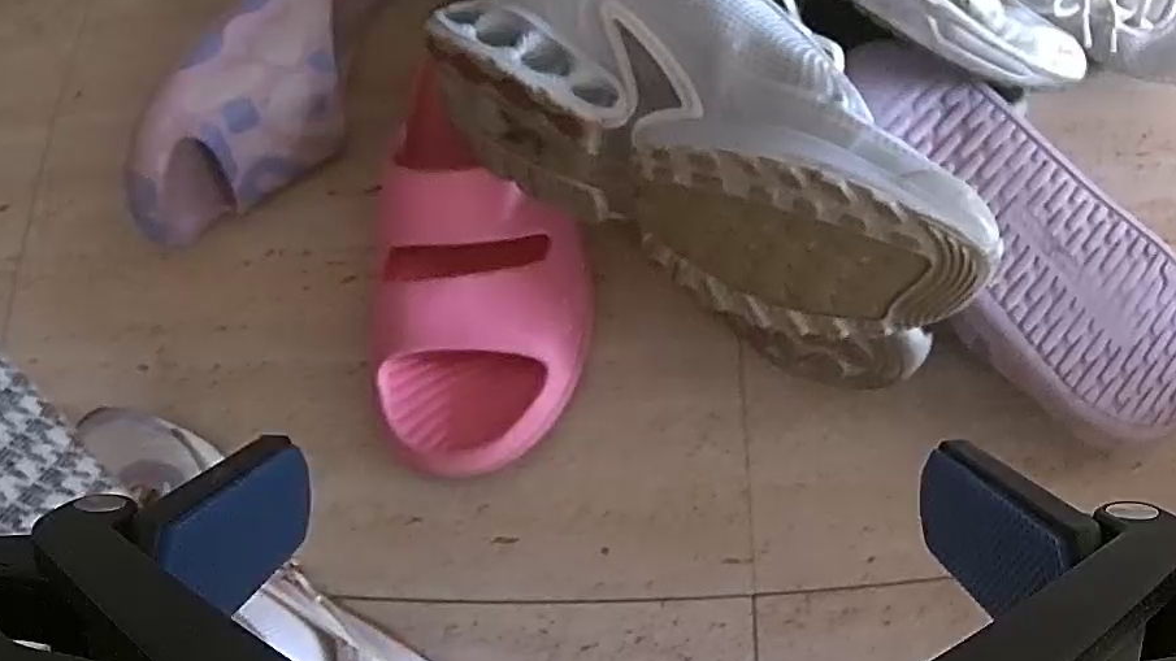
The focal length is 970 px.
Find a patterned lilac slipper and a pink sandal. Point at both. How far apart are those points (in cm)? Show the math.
Patterned lilac slipper: at (257, 87), depth ≈ 47.8 cm
Pink sandal: at (472, 320), depth ≈ 45.6 cm
Offset across the image ≈ 16.7 cm
Depth offset = 47.8 − 45.6 = 2.2 cm
Total distance = √(offset across the image² + depth offset²) = √(16.7² + 2.2²) = 16.8 cm
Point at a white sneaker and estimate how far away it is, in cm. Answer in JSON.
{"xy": [711, 151], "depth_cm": 34.1}
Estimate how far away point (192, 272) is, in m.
0.530
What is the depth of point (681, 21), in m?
0.386
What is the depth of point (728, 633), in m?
0.429
